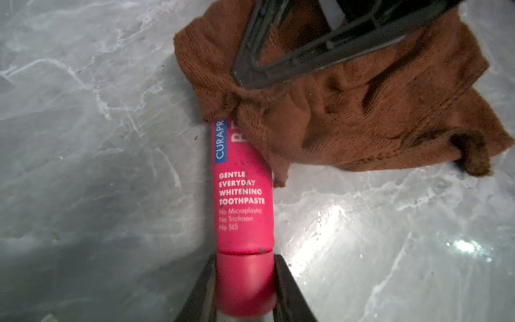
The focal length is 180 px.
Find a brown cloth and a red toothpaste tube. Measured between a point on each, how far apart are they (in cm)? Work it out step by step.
Brown cloth: at (392, 110), depth ≈ 11.6 cm
Red toothpaste tube: at (245, 297), depth ≈ 7.6 cm
Difference in the image plane ≈ 12.7 cm
Depth difference = 11.6 − 7.6 = 4.0 cm
Total distance = √(difference in the image plane² + depth difference²) = √(12.7² + 4.0²) = 13.3 cm
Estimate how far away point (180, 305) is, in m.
0.091
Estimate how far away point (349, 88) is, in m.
0.109
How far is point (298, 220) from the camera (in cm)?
10.6
